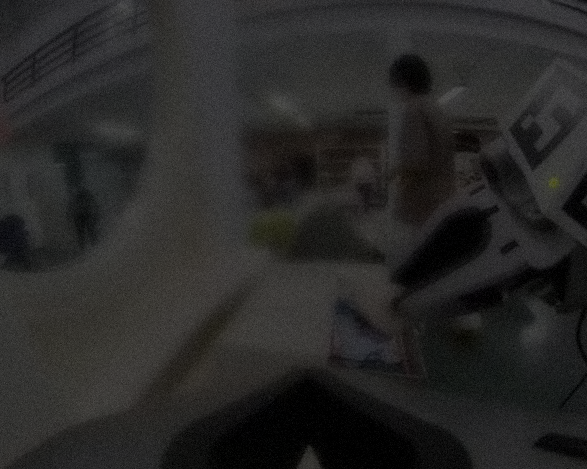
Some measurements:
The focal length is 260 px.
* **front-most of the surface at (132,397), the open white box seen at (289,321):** the surface at (132,397)
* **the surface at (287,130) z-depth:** 468.3 cm
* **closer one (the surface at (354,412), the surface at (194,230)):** the surface at (354,412)
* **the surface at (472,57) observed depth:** 254.3 cm
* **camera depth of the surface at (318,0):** 206.1 cm
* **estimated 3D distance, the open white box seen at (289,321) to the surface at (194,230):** 27.9 cm
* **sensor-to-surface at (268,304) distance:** 39.8 cm
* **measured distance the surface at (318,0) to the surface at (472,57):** 206.4 cm
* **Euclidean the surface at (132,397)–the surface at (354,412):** 23.8 cm
